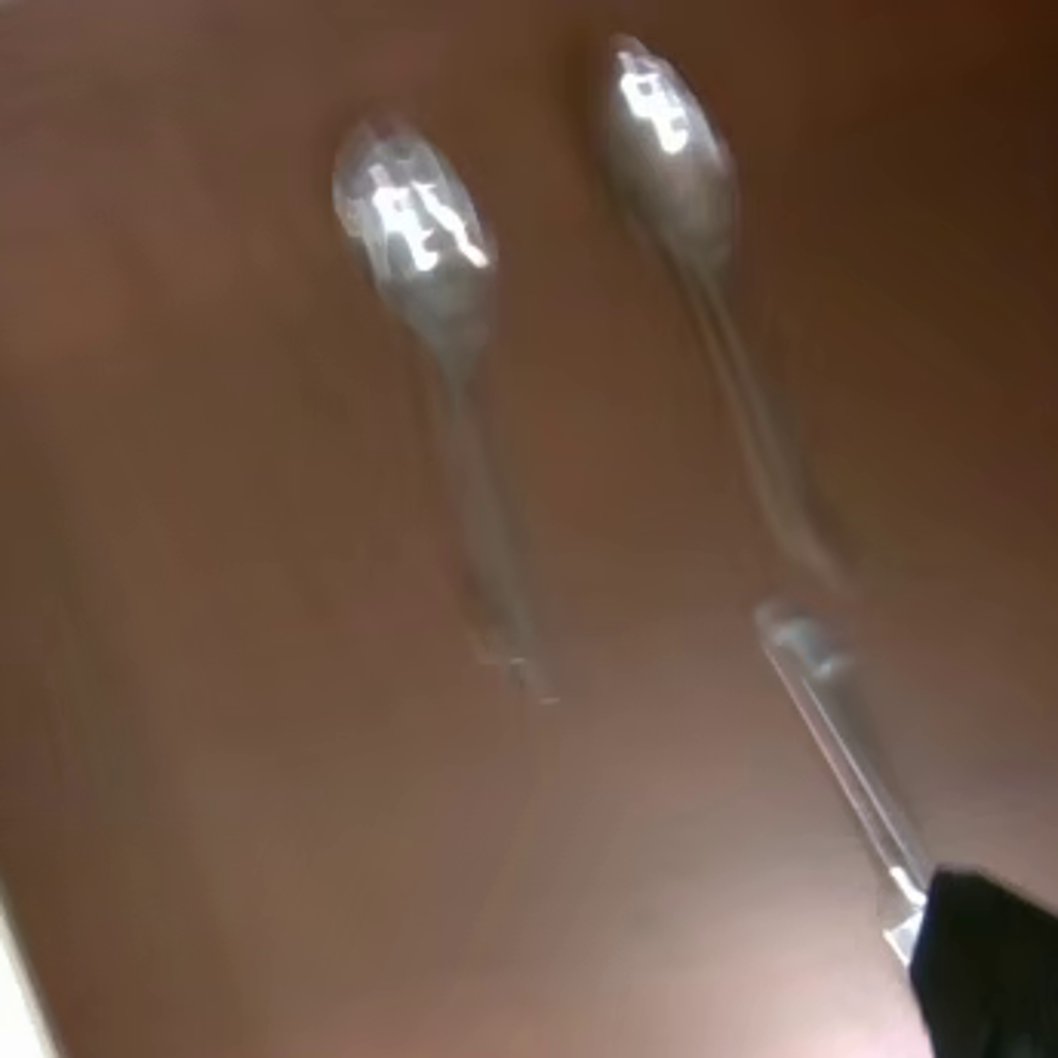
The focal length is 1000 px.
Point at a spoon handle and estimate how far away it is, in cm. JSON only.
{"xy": [776, 465], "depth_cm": 37.3}
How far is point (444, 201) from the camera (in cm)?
37.0
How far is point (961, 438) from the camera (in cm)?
37.7
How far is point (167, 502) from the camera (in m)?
0.364
